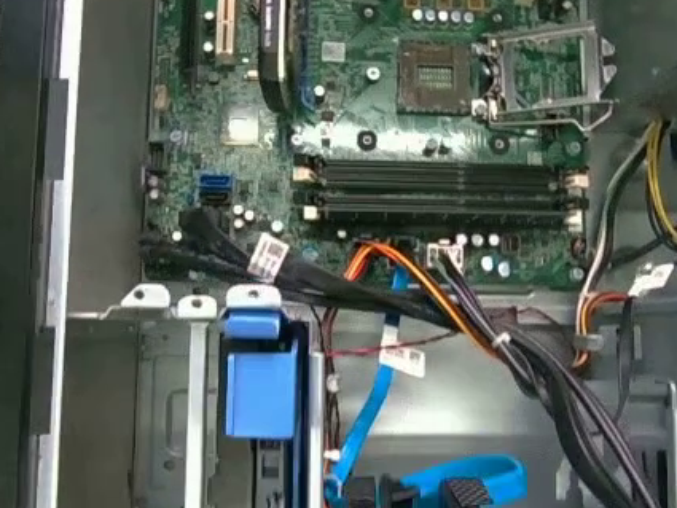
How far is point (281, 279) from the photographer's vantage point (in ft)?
0.919

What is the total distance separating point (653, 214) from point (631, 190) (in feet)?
0.109

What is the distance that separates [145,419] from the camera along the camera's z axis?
13.78 inches

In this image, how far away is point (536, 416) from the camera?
1.168ft

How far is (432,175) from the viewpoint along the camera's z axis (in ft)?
1.130

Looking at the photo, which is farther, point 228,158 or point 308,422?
point 228,158

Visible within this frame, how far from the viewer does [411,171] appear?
0.346m

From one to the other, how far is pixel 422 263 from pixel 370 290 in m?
0.056

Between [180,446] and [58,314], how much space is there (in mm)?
179

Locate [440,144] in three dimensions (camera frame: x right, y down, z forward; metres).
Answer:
(0.057, -0.062, 0.353)

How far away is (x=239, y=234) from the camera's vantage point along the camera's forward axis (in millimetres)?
346

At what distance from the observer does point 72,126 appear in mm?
199

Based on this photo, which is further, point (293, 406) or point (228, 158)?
point (228, 158)

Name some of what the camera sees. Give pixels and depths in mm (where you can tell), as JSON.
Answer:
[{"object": "motherboard", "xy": [406, 82], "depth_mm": 358}, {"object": "blue data cable", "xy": [367, 418]}]

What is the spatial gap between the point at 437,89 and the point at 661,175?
143 mm

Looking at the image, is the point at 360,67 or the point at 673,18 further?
the point at 360,67

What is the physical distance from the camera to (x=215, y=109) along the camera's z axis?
1.167ft

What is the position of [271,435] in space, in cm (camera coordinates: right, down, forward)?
(-2.1, 5.7, 20.0)
